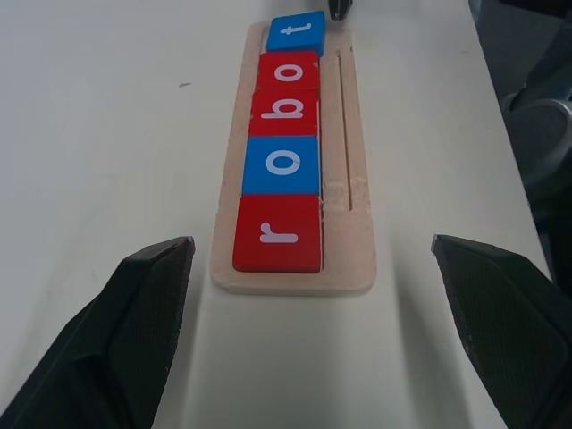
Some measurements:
- camera distance point (212, 80) minus point (297, 290): 73 mm
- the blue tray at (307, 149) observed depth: no blue tray visible
- the wooden tray at (353, 160) distance from lens: 152 mm
